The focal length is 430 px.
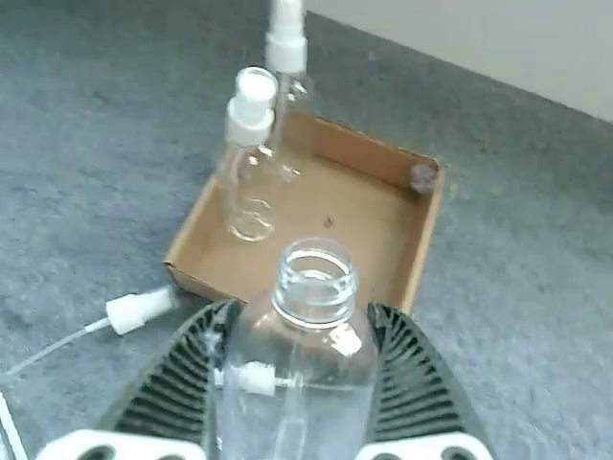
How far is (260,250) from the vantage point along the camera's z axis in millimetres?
319

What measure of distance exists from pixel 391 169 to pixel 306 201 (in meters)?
0.07

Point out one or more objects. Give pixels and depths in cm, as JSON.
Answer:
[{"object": "open bottle", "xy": [302, 384], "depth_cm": 10.5}]

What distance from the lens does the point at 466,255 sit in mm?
337

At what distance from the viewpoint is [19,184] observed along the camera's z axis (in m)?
0.33

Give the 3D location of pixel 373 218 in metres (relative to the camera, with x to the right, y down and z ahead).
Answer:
(0.044, -0.009, 0.342)

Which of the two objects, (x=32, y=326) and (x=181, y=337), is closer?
(x=181, y=337)

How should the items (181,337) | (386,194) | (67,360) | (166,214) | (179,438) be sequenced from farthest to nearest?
1. (386,194)
2. (166,214)
3. (67,360)
4. (181,337)
5. (179,438)

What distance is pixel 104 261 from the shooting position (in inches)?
12.05

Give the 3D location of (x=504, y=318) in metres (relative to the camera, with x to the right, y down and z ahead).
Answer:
(0.136, 0.064, 0.316)

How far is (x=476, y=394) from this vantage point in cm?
28.9

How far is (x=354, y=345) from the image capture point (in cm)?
10.7

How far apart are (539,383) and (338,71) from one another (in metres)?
0.31

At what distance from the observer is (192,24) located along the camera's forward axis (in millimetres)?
420

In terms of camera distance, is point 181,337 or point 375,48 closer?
point 181,337

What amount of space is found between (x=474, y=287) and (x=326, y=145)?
160 millimetres

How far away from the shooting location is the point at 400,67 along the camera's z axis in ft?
1.39

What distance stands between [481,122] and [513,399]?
0.793 ft
